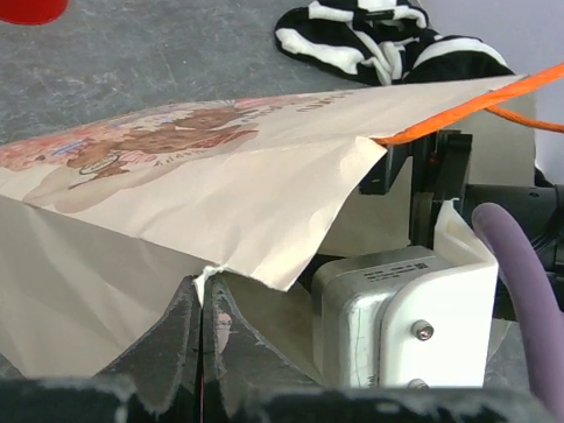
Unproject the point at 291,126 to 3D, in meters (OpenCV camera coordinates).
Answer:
(0.003, -0.030, 0.179)

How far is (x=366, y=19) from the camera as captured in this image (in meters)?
0.672

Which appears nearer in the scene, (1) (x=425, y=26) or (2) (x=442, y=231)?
(2) (x=442, y=231)

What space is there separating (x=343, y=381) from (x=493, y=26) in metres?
0.865

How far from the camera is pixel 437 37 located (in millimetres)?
779

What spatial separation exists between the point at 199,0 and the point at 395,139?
50.9cm

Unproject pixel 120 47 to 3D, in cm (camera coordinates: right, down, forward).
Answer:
(-16.3, -16.6, 49.4)

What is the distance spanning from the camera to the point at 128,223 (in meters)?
0.152

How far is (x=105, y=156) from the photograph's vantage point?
0.194m

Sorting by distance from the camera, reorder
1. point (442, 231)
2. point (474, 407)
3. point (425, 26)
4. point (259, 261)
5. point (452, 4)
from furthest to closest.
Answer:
point (452, 4), point (425, 26), point (442, 231), point (259, 261), point (474, 407)

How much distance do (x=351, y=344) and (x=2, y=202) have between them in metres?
0.143

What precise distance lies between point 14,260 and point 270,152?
119 millimetres

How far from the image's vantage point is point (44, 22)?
0.455 meters

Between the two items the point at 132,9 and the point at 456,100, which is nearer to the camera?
the point at 456,100

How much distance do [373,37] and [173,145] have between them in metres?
0.572

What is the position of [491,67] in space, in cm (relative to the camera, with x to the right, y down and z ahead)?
(26.4, -18.5, 69.3)

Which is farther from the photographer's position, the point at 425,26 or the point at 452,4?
the point at 452,4

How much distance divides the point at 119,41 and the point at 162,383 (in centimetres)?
49.1

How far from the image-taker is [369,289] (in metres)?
0.145

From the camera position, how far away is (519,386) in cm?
60.9

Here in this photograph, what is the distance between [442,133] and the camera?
248 millimetres

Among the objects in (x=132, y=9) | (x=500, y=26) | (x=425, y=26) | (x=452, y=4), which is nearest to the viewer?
(x=132, y=9)

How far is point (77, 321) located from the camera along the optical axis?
18.2 cm
